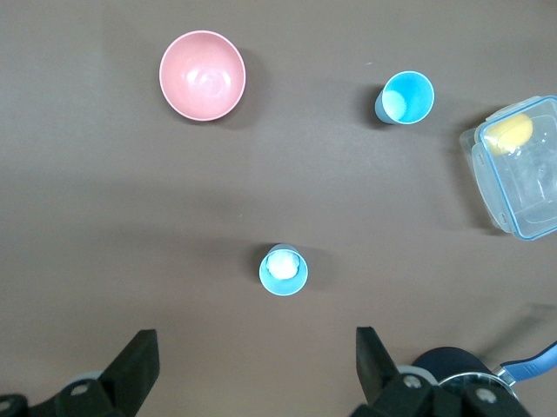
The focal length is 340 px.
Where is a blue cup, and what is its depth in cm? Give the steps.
Location: (405, 100)
Endpoints: (378, 97), (433, 97)
Size in pixels = 433 - 378 = 55 px
Physical size ~ 8.1 cm
Distance = focal length * physical size / size in pixels = 340 * 8.1 / 55 = 50.1 cm
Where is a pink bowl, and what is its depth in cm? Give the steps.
Location: (202, 74)
Endpoints: (202, 30), (202, 120)
Size in pixels = 120 - 30 = 90 px
Physical size ~ 13.4 cm
Distance = focal length * physical size / size in pixels = 340 * 13.4 / 90 = 50.6 cm
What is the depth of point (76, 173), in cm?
58.9
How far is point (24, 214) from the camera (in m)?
0.601
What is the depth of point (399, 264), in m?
0.604
